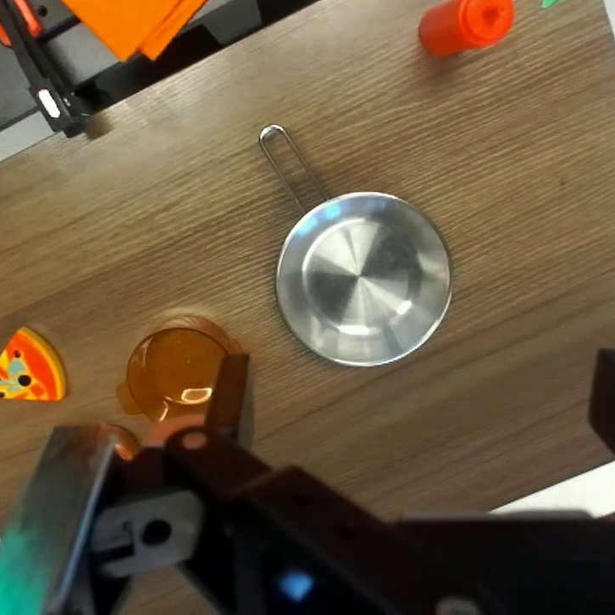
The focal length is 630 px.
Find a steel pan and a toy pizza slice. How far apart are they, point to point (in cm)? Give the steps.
Steel pan: at (364, 277), depth ≈ 50.0 cm
Toy pizza slice: at (27, 367), depth ≈ 49.9 cm
Gap in the image plane ≈ 27.7 cm
Depth gap = 50.0 − 49.9 = 0.1 cm
Straight-line distance = √(gap in the image plane² + depth gap²) = √(27.7² + 0.1²) = 27.7 cm
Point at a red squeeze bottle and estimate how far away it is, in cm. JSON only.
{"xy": [463, 25], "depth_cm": 37.3}
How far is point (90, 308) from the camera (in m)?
0.503
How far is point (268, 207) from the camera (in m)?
0.486
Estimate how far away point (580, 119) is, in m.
0.474
